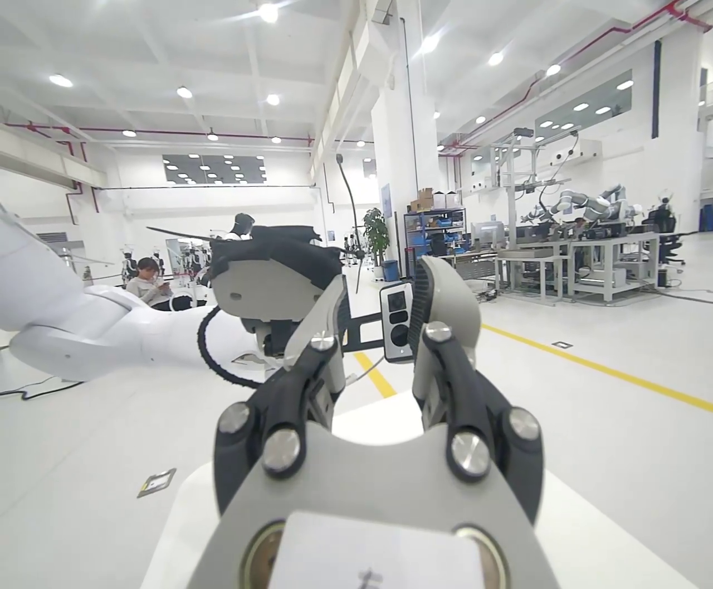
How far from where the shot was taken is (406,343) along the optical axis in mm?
196

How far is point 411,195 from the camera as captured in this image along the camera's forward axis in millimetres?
5506

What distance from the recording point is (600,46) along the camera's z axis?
13.974 feet

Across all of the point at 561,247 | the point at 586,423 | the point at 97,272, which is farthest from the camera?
the point at 97,272

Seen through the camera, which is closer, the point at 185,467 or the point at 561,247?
the point at 185,467

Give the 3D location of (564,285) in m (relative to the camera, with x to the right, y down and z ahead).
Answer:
(2.665, 0.145, 3.540)

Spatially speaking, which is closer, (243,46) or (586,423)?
(586,423)

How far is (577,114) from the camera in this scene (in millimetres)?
5204

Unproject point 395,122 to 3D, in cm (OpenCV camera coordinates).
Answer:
(36.1, -325.0, 524.5)

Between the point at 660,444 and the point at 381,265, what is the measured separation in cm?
546.7

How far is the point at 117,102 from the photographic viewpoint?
15.948 feet

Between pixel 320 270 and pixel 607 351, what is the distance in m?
2.78

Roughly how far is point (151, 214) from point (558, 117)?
31.715ft

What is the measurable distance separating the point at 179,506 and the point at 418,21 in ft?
18.12

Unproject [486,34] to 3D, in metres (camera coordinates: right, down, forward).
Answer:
(1.811, -4.021, 4.149)

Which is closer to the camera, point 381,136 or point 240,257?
point 240,257

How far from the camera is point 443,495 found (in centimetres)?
5.0

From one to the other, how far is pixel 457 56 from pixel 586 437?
19.330ft

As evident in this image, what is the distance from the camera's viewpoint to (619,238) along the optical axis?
300.7cm

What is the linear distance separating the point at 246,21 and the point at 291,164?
3.49 m

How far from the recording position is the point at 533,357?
207.2cm

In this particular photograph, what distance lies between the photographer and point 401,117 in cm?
528.0

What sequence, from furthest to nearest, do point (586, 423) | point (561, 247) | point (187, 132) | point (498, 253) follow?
point (187, 132)
point (498, 253)
point (561, 247)
point (586, 423)
